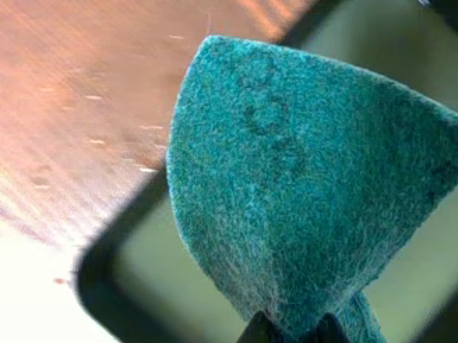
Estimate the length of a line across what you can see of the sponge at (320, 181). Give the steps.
True size ≈ 5.3 cm
Endpoints: (277, 325), (355, 67)
Size in the image = √((355 − 277)² + (325 − 67)²) = 270 px
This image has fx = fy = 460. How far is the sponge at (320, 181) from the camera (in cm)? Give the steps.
Distance = focal length × true size ÷ size in the image = 460 × 5.3 ÷ 270 = 9.0 cm
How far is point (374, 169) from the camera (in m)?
0.089
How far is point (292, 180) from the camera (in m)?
0.086
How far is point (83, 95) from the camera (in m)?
0.271
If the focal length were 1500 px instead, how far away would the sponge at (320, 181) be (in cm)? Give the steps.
Distance = focal length × true size ÷ size in the image = 1500 × 5.3 ÷ 270 = 29.4 cm
